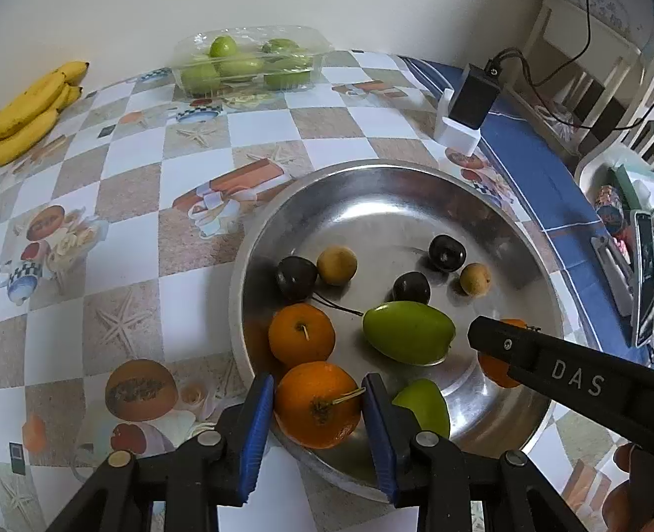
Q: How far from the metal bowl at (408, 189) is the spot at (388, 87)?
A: 22.8 cm.
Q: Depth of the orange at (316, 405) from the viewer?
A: 10.1 cm.
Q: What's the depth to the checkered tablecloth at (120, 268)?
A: 18.9 cm.
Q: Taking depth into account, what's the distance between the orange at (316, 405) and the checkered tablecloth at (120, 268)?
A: 18.0 cm.
